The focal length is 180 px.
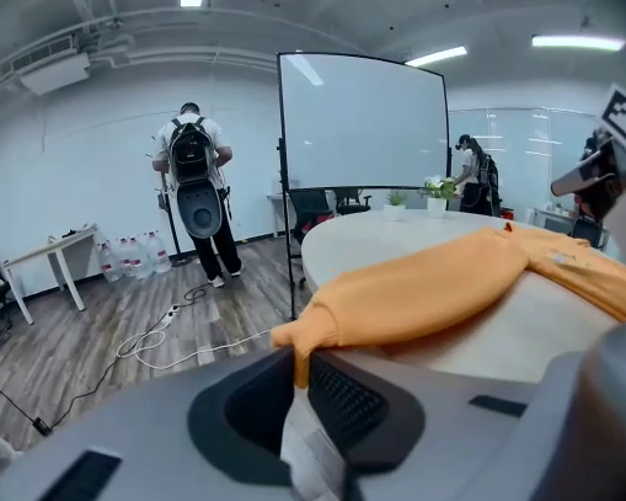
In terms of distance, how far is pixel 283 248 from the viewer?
2.63m

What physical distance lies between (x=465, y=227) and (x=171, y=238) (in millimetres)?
2982

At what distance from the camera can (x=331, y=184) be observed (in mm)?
1134

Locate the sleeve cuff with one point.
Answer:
(315, 323)

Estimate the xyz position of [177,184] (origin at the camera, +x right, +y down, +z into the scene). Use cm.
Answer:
(-98.4, -49.8, 112.2)

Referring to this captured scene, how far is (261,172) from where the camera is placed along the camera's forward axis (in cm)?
277.3

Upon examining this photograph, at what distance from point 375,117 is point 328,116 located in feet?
1.00

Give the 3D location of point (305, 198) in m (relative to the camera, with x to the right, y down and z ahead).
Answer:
(-0.062, -0.455, 1.598)

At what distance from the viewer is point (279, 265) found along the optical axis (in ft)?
6.83

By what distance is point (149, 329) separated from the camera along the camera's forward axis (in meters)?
1.02

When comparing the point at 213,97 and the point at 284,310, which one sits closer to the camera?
the point at 284,310

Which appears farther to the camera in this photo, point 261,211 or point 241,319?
point 261,211

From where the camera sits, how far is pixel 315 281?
226 millimetres

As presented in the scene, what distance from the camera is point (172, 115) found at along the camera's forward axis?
5.988 feet

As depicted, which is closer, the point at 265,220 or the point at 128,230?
the point at 128,230

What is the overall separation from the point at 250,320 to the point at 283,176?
3.255ft

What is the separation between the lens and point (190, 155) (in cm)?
111.2

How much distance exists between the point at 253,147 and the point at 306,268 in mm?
2997
